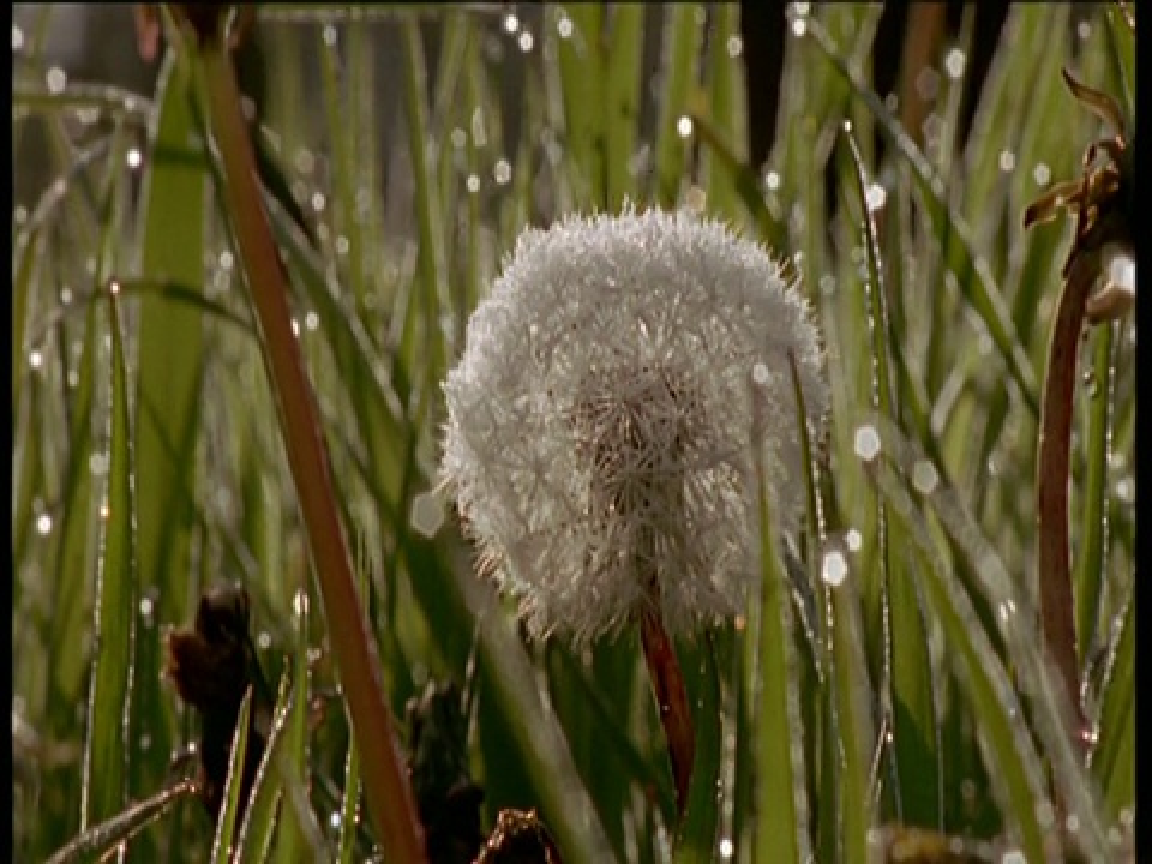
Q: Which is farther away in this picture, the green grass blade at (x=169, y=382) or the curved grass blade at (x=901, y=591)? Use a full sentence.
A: Between the green grass blade at (x=169, y=382) and the curved grass blade at (x=901, y=591), the one lying at greater depth is the green grass blade.
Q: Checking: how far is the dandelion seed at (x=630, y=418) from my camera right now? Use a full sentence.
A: Seen from the camera, the dandelion seed at (x=630, y=418) lies at a depth of 13.7 inches.
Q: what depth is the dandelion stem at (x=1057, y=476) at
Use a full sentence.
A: In camera coordinates, the dandelion stem at (x=1057, y=476) has a depth of 13.7 inches.
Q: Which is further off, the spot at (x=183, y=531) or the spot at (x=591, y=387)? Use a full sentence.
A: Comparing how far the spot at (x=183, y=531) and the spot at (x=591, y=387) are from the camera, the farther is the spot at (x=183, y=531).
